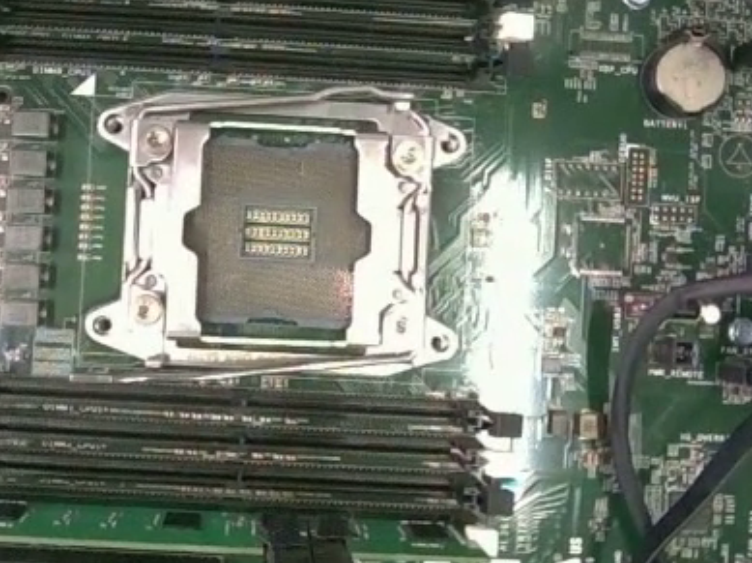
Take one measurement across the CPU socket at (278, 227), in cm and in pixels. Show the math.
Actual size ≈ 8.3 cm
Opposite edges: (126, 222), (427, 233)
Size in the image = √((427 - 126)² + (233 - 222)²) = 301 px
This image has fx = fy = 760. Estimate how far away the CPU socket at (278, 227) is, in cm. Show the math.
Depth = focal length × actual size / size in the image = 760 × 8.3 / 301 = 21.0 cm
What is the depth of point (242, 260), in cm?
21.1
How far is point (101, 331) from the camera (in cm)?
21.2
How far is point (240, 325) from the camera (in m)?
0.211
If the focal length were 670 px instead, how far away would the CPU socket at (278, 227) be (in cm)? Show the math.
Depth = focal length × actual size / size in the image = 670 × 8.3 / 301 = 18.5 cm
